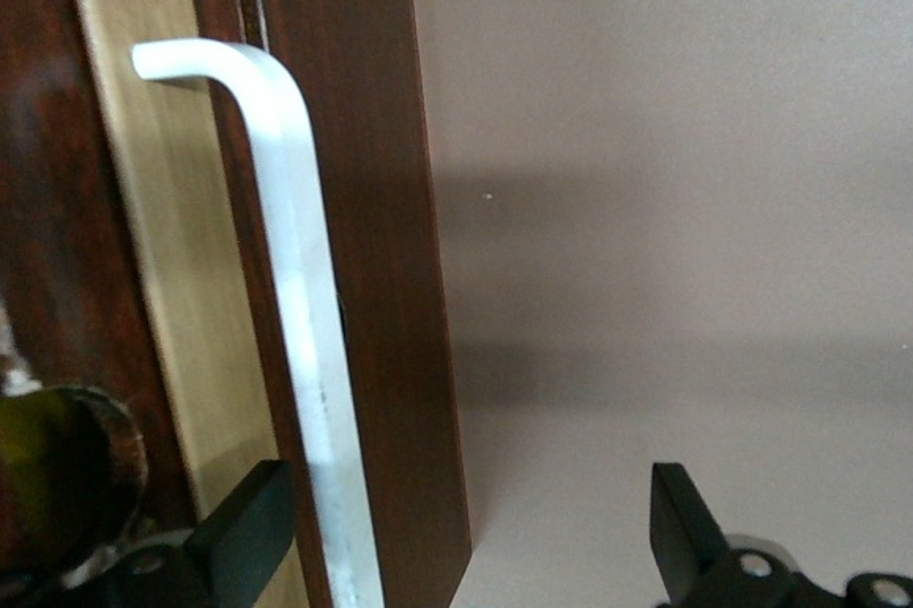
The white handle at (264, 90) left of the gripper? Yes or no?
Yes.
